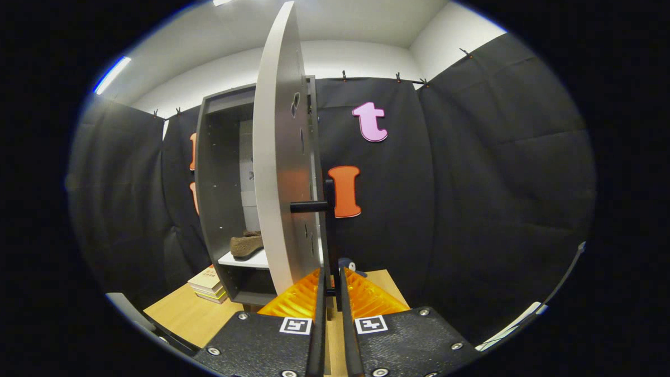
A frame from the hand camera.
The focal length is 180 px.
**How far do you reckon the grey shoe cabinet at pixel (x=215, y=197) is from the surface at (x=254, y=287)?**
Roughly 15.7 in in a straight line.

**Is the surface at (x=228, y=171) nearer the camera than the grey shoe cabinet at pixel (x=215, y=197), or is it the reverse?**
The grey shoe cabinet at pixel (x=215, y=197) is in front.

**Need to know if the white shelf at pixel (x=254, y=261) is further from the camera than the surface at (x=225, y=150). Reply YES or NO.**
NO

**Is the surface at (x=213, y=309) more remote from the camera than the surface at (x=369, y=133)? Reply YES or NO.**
NO

